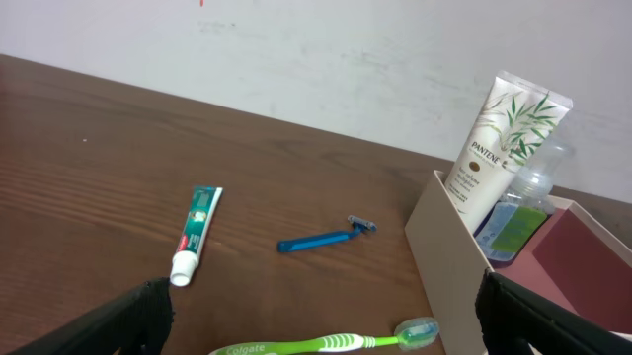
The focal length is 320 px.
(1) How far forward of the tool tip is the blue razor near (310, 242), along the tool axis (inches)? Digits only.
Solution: 8.1
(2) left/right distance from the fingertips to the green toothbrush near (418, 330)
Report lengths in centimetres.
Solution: 8.4 right
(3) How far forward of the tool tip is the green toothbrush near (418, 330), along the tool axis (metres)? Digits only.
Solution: 0.113
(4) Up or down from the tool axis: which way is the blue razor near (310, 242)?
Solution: down
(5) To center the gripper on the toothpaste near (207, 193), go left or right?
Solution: left
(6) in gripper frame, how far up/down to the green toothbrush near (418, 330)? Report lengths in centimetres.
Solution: 16.0 down
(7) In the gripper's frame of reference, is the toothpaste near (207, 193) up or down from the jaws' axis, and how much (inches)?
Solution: 3.9 down
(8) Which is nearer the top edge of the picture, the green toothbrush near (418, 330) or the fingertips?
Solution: the fingertips
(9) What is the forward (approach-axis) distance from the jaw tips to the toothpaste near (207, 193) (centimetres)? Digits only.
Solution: 24.0
